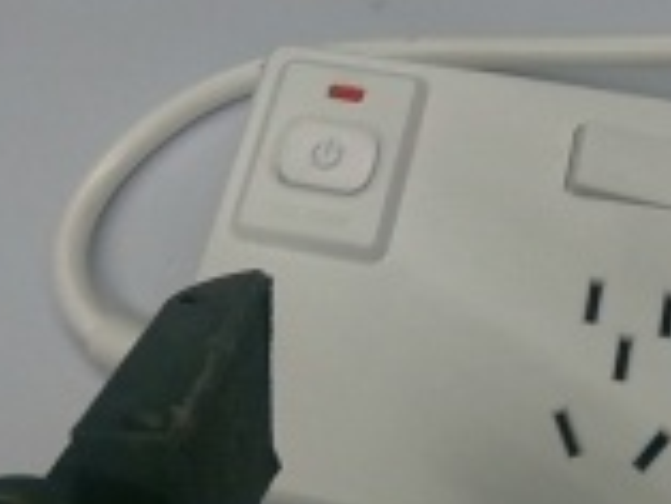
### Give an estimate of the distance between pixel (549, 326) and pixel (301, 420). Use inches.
1.8 in or so.

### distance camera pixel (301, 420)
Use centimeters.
The depth is 15.6 cm.

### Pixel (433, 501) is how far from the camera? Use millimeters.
It's about 147 mm away.

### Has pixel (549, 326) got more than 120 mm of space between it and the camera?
yep

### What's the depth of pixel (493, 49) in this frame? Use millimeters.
Depth: 195 mm.

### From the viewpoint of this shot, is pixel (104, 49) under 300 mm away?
yep

